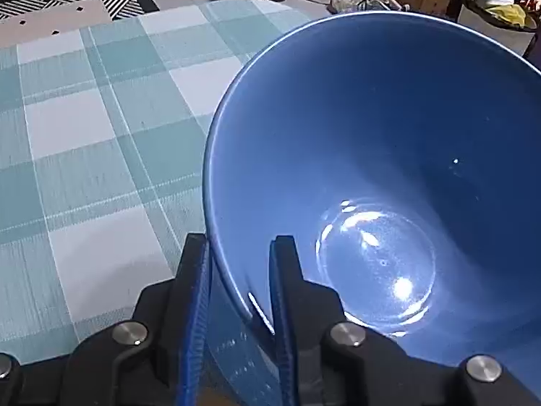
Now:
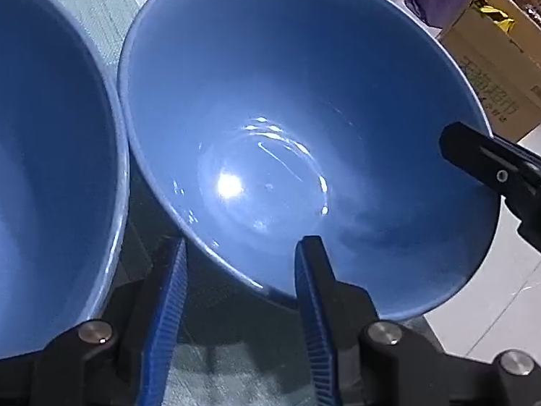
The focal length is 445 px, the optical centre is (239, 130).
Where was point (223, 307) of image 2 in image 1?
hidden
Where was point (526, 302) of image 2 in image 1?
out of view
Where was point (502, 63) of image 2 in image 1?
out of view
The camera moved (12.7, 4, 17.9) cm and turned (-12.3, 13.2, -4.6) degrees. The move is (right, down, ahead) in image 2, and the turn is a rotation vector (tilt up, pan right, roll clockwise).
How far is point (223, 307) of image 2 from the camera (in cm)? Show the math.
Match in image 1: hidden, so can't triangulate
Estimated depth ≈ 21.6 cm
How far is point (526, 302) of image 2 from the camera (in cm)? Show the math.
Match in image 1: out of view, so can't triangulate
Estimated depth ≈ 102.3 cm
